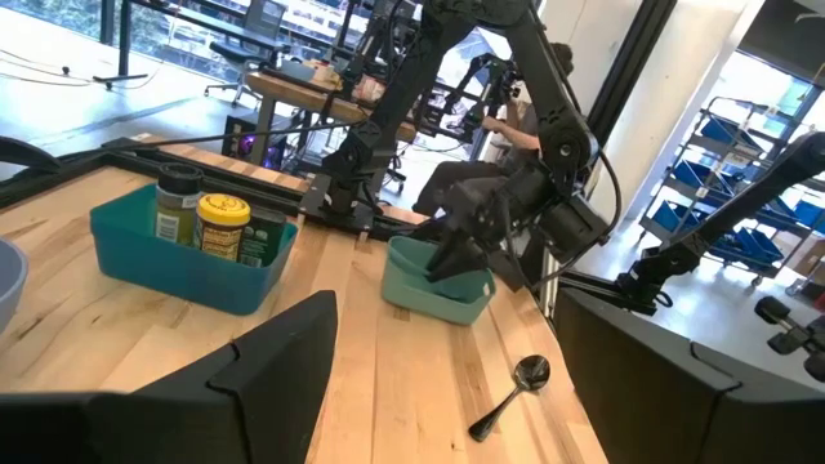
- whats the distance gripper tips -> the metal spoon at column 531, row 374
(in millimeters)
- About 437 mm from the metal spoon at column 531, row 374.
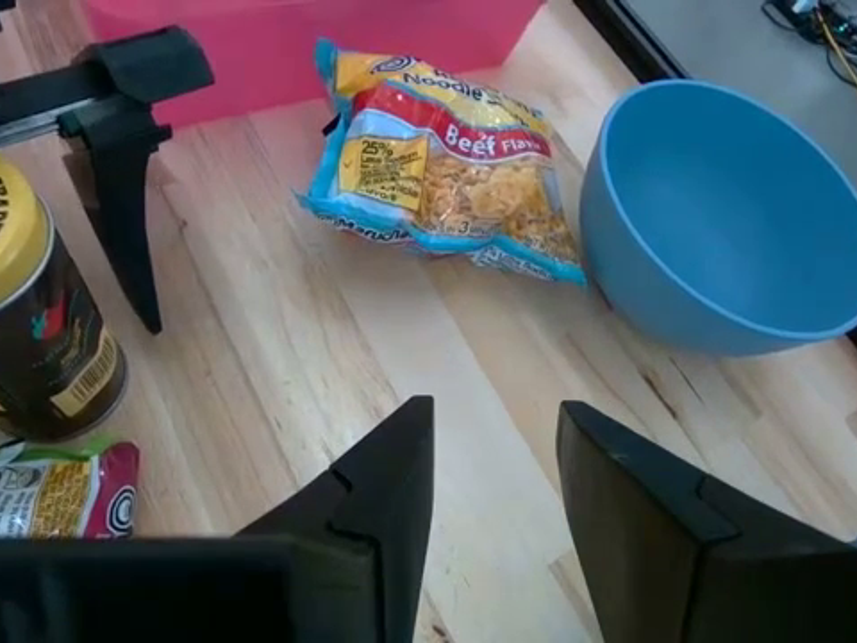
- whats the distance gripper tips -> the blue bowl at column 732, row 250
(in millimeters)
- About 281 mm from the blue bowl at column 732, row 250.
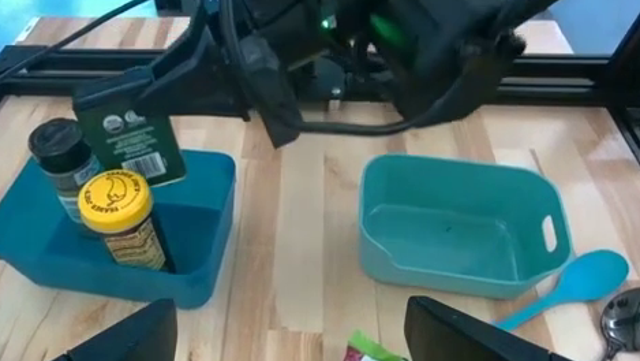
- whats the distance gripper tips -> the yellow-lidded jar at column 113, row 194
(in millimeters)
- About 223 mm from the yellow-lidded jar at column 113, row 194.
